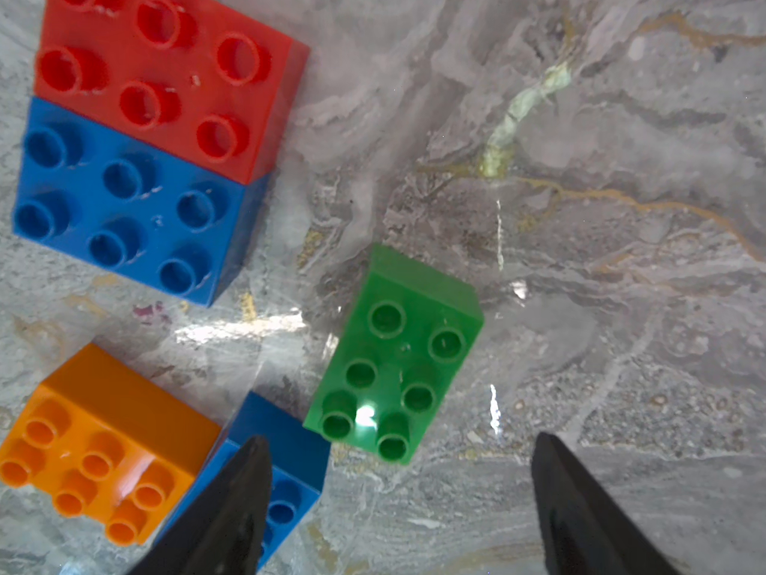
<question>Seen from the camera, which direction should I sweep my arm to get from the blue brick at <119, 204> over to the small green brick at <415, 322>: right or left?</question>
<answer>right</answer>
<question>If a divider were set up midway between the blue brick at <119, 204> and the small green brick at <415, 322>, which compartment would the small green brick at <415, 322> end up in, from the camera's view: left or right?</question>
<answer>right</answer>
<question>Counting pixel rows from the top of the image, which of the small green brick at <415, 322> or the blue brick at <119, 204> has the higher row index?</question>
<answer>the small green brick</answer>
